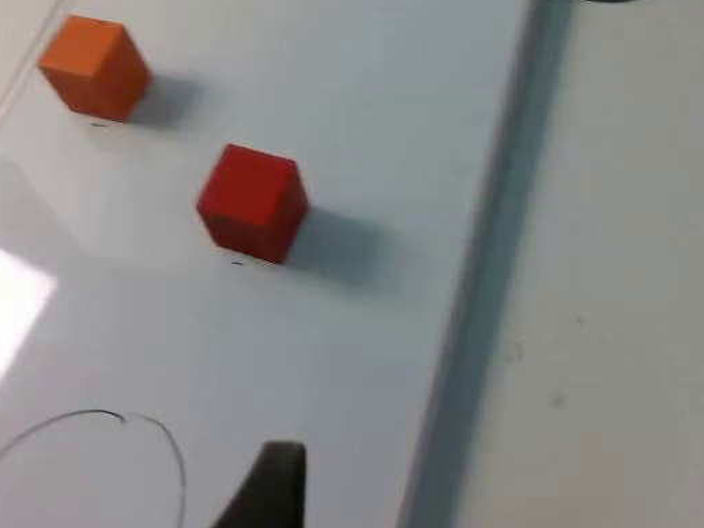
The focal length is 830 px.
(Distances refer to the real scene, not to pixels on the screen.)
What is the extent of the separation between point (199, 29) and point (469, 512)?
1.376 ft

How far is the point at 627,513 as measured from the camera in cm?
44.4

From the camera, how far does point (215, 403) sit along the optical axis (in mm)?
498

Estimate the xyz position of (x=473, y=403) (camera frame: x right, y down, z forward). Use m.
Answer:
(0.071, 0.082, 0.485)

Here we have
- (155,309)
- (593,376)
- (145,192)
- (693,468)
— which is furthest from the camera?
(145,192)

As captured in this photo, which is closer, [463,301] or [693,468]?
[693,468]

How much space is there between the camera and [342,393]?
0.490 m

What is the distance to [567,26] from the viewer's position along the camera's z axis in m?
0.618

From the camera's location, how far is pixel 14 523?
481 millimetres

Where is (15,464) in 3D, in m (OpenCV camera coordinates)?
(-0.202, 0.121, 0.498)

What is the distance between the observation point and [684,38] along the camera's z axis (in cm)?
59.6

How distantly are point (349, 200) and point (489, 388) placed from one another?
0.157 metres

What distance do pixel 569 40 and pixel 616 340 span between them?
239 millimetres

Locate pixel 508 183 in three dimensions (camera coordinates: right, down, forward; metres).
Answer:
(0.104, -0.054, 0.554)

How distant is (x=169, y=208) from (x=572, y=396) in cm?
29.3

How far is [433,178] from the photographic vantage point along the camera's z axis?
0.554 m

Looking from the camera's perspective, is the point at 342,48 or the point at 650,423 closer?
the point at 650,423

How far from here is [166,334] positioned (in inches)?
20.68

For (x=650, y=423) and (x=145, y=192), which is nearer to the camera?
(x=650, y=423)

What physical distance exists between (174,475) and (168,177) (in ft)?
0.704

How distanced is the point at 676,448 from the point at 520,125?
237 millimetres

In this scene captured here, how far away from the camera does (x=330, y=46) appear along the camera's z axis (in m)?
0.625

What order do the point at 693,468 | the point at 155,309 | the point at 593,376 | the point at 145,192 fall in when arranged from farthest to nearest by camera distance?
the point at 145,192 > the point at 155,309 > the point at 593,376 > the point at 693,468
